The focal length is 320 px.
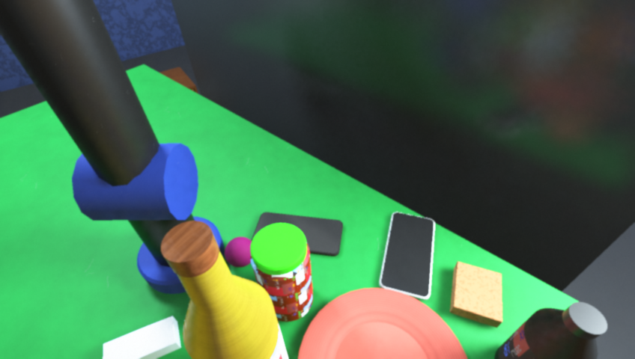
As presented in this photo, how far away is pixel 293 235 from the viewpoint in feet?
1.278

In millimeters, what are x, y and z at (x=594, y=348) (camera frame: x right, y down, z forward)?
(263, 160, 308)

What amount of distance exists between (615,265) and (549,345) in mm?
1466

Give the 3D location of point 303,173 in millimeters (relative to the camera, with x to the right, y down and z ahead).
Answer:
(-29, -13, 675)

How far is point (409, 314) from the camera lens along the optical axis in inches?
17.62

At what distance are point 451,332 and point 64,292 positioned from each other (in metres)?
0.570

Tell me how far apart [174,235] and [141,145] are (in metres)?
0.199

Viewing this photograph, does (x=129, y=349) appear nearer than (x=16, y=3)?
No

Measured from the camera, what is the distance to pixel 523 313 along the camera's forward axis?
455mm

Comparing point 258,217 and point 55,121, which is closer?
point 258,217

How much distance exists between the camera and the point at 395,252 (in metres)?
0.522

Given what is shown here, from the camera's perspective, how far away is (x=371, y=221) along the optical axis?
0.578 meters

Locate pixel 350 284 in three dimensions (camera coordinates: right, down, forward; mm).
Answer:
(50, 160, 494)

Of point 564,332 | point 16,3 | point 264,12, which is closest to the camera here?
point 16,3

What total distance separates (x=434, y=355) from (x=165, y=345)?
0.344 m

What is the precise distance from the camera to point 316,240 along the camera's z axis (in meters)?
0.543

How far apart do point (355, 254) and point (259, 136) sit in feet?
1.263

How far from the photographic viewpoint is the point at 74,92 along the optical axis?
0.938 ft

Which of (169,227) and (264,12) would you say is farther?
(264,12)

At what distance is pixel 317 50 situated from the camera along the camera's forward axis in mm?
760

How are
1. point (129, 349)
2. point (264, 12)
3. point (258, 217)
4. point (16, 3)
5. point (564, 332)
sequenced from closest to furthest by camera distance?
1. point (16, 3)
2. point (564, 332)
3. point (129, 349)
4. point (258, 217)
5. point (264, 12)

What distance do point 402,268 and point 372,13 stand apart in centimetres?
46.9

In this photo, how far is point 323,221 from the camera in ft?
1.878
